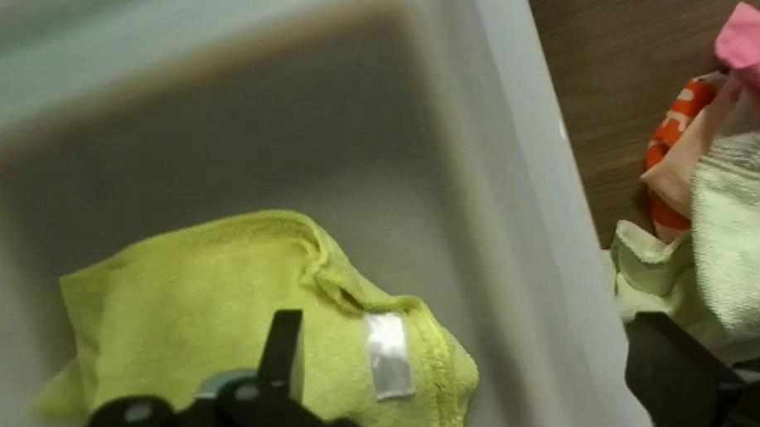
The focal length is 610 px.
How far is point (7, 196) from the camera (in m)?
0.292
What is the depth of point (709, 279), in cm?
44.0
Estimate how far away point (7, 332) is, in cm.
28.6
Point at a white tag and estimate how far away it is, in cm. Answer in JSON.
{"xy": [386, 331], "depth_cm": 25.9}
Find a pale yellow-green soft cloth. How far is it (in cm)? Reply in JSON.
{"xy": [172, 304], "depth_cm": 25.5}
